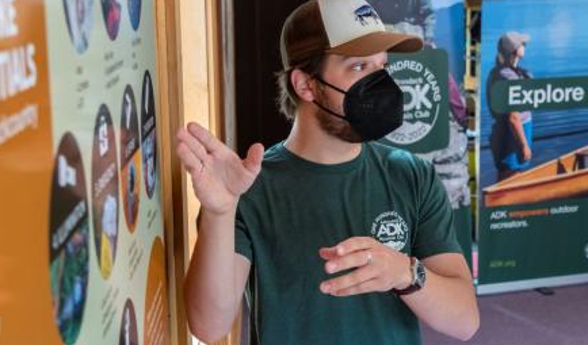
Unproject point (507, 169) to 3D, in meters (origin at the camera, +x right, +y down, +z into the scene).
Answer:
(1.25, -0.02, 5.46)

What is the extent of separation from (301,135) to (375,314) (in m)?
0.36

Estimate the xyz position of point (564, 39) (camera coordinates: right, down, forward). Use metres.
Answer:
(1.58, -0.78, 5.43)

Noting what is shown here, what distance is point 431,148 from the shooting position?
17.5ft

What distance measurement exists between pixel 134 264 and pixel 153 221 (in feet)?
0.67

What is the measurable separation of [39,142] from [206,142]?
0.71 m

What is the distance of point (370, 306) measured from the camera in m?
1.71

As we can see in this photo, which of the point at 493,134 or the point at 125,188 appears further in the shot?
the point at 493,134

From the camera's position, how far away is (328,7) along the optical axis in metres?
1.79

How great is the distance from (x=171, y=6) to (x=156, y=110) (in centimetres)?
27

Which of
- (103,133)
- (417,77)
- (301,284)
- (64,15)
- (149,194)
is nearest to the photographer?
(64,15)

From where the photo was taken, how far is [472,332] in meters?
1.83

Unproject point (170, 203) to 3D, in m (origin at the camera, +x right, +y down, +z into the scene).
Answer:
(-0.23, 0.06, 1.75)

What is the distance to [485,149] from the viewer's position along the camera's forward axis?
5425mm

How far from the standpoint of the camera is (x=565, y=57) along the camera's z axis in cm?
545

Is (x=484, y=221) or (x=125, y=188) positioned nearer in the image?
(x=125, y=188)

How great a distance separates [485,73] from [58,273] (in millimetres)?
4750

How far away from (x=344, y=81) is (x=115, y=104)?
0.69 m

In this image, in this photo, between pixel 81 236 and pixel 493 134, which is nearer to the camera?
pixel 81 236

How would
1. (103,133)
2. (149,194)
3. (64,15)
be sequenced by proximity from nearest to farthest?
(64,15) < (103,133) < (149,194)

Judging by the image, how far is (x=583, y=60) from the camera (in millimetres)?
5471

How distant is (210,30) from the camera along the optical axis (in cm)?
301

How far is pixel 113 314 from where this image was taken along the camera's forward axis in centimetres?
111
